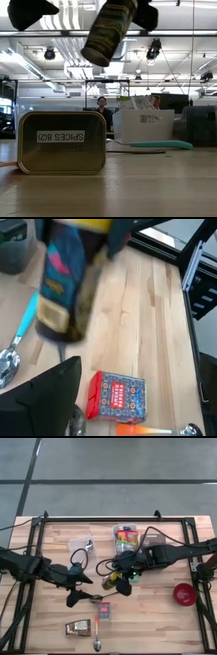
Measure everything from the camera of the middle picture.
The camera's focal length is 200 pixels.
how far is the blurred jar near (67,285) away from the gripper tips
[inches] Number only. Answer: 3
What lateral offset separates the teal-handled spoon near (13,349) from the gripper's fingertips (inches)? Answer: left: 7
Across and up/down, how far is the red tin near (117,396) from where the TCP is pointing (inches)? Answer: left: 1 and down: 5
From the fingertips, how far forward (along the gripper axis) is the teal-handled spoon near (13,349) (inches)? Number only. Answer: 7
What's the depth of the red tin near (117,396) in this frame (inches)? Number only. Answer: 11
